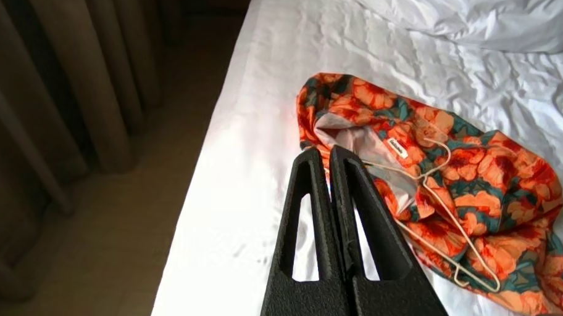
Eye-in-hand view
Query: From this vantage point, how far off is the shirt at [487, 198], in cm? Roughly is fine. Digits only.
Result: 66
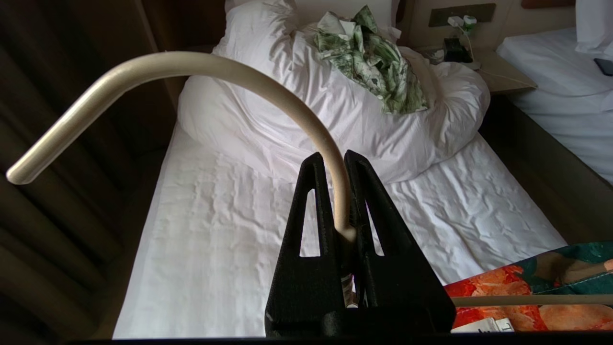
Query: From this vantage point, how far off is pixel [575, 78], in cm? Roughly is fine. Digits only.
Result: 138
